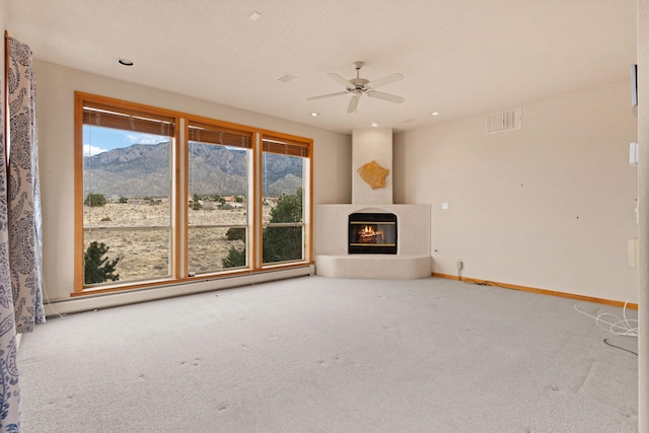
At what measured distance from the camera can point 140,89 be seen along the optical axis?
4457 millimetres

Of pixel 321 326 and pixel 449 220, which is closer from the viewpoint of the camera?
pixel 321 326

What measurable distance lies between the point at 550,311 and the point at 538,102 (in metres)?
2.95

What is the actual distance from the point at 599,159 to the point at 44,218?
6.78 meters

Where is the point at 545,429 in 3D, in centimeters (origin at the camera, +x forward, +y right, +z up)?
(183, 118, -114)

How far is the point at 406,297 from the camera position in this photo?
4656mm

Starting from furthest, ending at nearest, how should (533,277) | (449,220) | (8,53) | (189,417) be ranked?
(449,220), (533,277), (8,53), (189,417)

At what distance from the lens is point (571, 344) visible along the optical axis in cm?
301

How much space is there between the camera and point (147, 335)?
3.23 metres

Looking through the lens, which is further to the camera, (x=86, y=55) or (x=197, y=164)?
(x=197, y=164)

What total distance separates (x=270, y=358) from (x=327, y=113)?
13.3 ft

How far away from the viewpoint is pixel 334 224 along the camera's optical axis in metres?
6.51

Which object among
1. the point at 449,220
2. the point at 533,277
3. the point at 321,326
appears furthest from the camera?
the point at 449,220

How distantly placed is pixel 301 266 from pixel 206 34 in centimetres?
407

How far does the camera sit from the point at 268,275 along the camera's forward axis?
5742 mm

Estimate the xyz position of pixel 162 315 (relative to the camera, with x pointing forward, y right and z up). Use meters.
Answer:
(3.84, -1.82, -1.12)

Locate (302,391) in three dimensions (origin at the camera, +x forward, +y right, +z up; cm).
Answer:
(220, -14, -113)

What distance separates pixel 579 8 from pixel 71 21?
13.9 feet

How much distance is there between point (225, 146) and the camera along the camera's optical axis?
539cm

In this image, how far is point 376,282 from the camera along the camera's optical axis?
5645 millimetres

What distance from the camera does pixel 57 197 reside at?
3.89 m

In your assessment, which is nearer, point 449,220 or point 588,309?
point 588,309

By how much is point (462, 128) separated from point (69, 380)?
602cm
